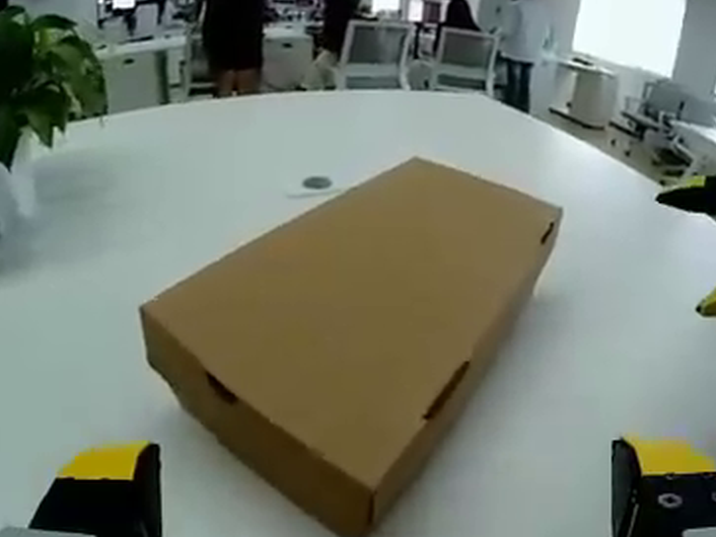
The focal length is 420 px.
Q1. How far off is pixel (715, 109) from whoever took this picture?
A) 0.26 m
B) 2.75 m
C) 0.58 m
D) 1.26 m
A1. B

Q2. Please determine whether pixel (407, 154) is closer to the camera than pixel (97, 24).
A) No
B) Yes
A2. B

Q3. Distance to pixel (139, 20) exceeds distance to pixel (695, 500) by how much?
A) 1.89 m
B) 3.94 m
A3. B

Q4. Are the camera and pixel (379, 516) separated by more than 0.27 m?
A) Yes
B) No
A4. B

Q5. More than 2 m between the camera and pixel (223, 93)?
A) Yes
B) No
A5. A

